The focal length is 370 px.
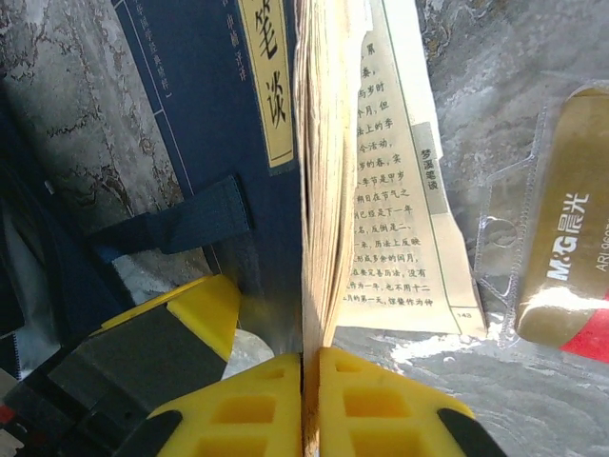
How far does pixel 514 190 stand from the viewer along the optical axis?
0.111 m

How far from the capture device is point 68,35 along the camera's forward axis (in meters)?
0.209

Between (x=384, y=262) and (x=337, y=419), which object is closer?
(x=337, y=419)

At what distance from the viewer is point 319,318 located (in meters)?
0.095

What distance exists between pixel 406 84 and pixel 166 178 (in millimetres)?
140

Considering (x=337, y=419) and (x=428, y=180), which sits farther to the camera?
(x=428, y=180)

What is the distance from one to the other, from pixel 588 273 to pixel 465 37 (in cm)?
7.5

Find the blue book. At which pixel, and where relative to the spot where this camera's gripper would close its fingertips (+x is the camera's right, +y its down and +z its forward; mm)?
(205, 105), offset (-44, -89, 66)

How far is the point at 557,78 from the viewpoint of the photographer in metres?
0.097

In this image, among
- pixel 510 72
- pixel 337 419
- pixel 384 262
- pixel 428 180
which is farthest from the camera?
pixel 384 262

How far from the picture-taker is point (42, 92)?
247 millimetres

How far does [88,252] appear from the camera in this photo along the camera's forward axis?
25.7cm

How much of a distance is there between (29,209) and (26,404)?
0.514ft

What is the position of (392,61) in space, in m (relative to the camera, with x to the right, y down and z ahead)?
(0.027, -0.052, 0.116)

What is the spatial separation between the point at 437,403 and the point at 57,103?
279 mm

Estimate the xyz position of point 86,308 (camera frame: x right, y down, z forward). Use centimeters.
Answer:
(-14.1, 5.2, 23.7)

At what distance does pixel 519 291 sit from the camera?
120 millimetres

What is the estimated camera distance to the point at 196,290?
162 mm
